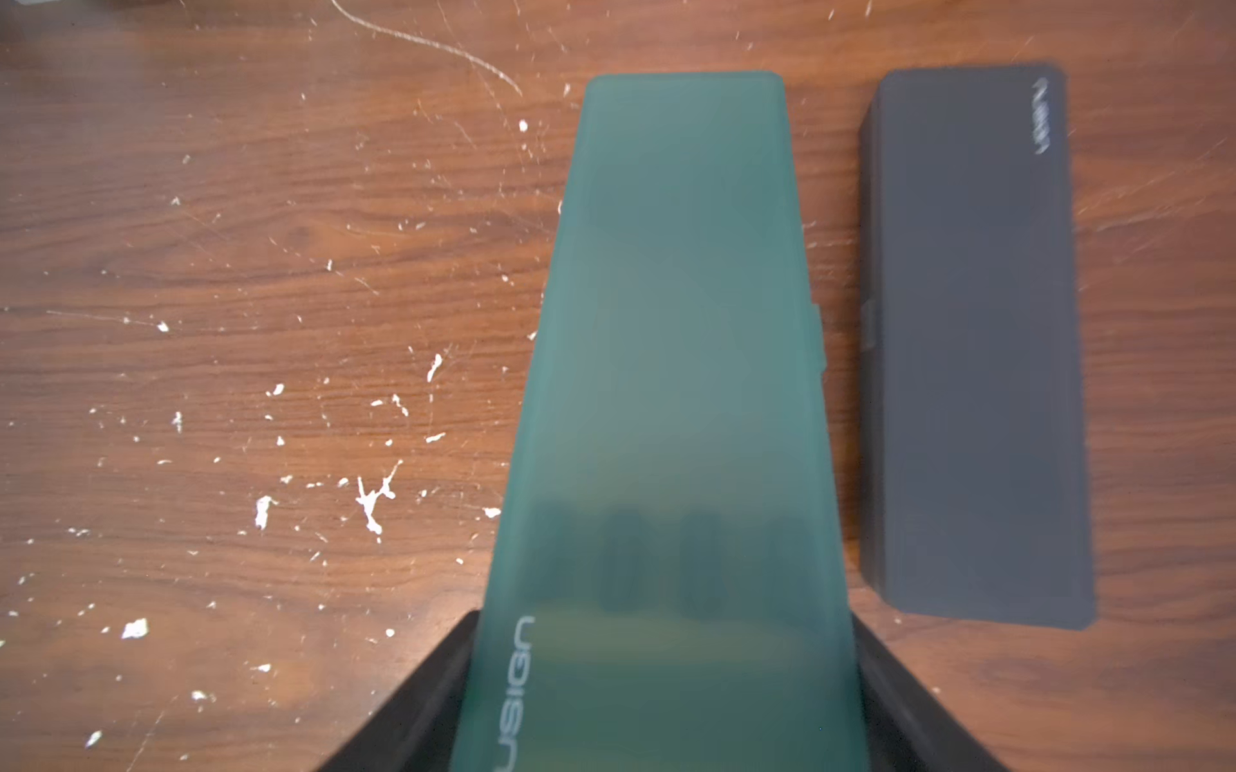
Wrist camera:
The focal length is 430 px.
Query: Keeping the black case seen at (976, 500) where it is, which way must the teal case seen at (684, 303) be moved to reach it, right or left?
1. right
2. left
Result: 1. right
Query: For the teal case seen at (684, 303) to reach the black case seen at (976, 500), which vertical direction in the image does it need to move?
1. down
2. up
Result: 1. down
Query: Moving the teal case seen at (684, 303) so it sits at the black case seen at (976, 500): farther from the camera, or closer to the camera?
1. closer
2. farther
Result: 2. farther
